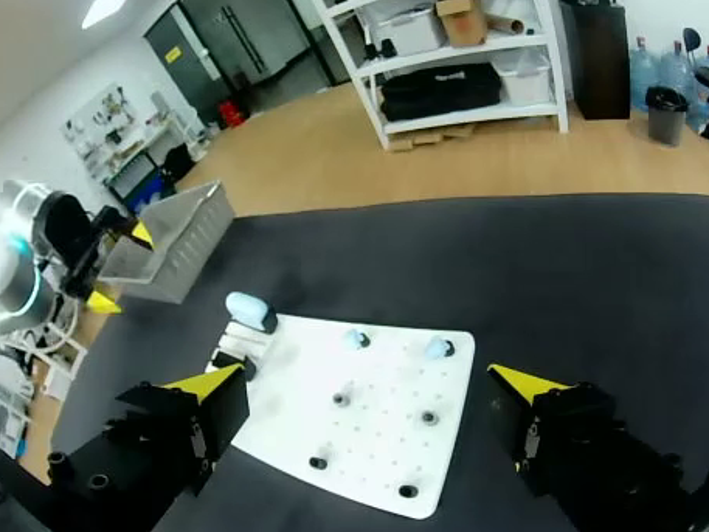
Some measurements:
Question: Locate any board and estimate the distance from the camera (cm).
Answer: (x=368, y=430), 25 centimetres

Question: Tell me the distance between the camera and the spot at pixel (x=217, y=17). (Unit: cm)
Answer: 305 centimetres

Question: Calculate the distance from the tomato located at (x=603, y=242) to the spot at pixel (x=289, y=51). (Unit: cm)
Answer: no tomato visible

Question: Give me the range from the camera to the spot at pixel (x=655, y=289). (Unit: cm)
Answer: 20 centimetres

